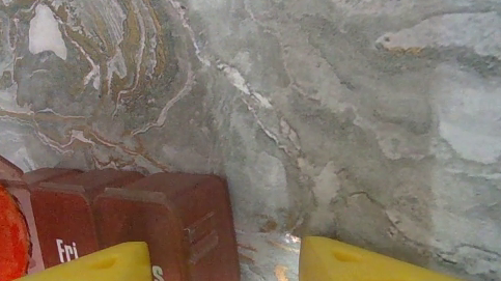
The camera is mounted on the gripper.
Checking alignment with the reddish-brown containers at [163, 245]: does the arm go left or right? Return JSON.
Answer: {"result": "left"}
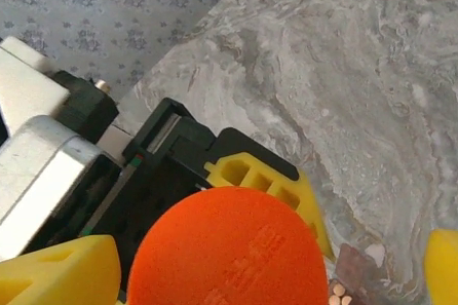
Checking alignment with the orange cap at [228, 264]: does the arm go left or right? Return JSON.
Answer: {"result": "left"}
